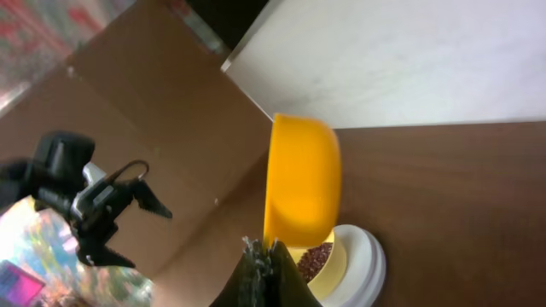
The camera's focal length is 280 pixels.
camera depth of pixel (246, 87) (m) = 1.120
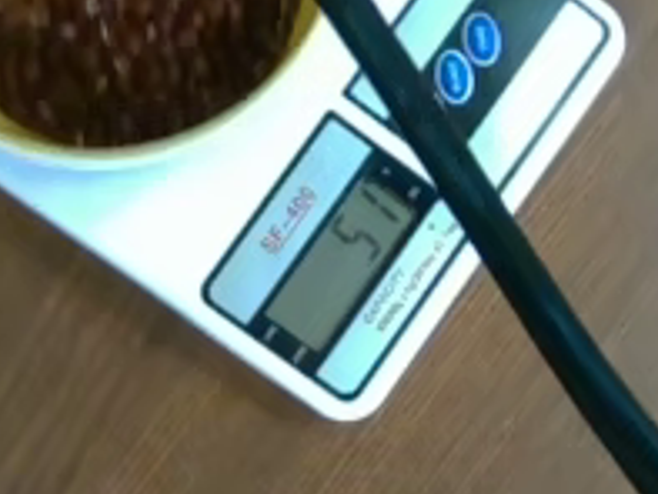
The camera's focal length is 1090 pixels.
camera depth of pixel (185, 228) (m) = 0.317
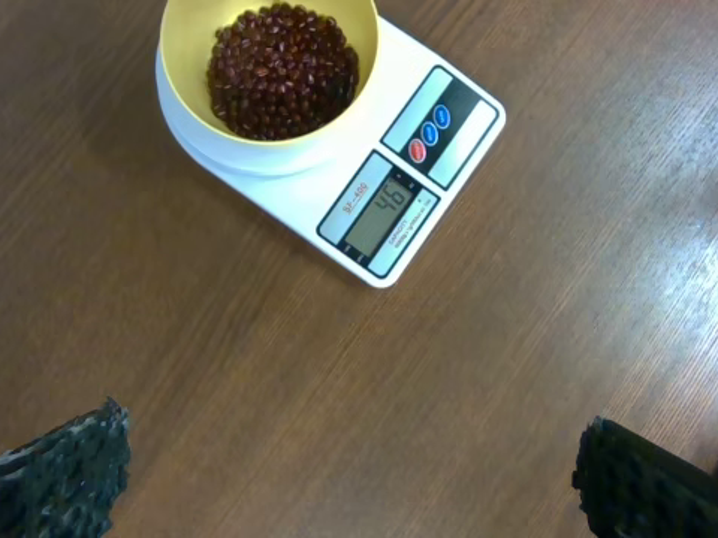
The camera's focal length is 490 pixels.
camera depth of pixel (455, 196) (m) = 0.340
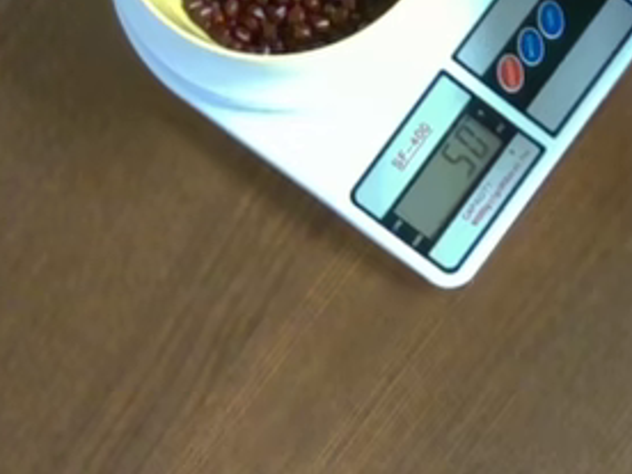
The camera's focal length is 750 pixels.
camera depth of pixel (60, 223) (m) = 0.348
